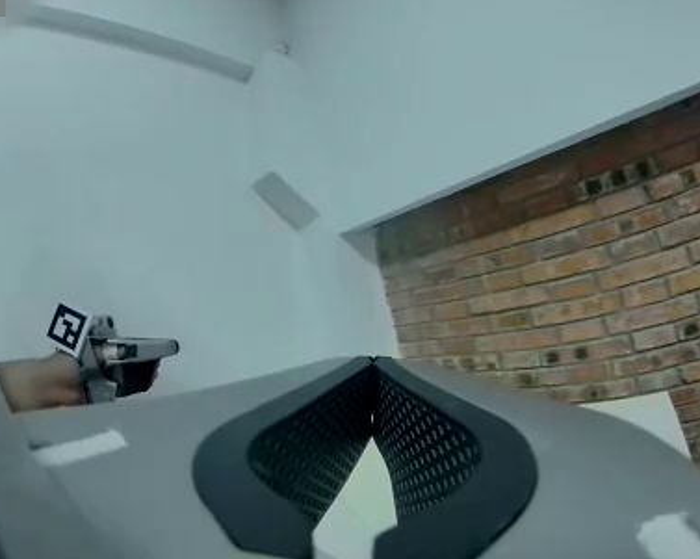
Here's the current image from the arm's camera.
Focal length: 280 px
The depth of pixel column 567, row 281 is 60 centimetres.
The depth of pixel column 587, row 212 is 54 centimetres.
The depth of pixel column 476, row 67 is 52 centimetres.
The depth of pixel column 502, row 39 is 46 centimetres.
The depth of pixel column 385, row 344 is 99 centimetres.
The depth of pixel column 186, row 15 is 68 centimetres.
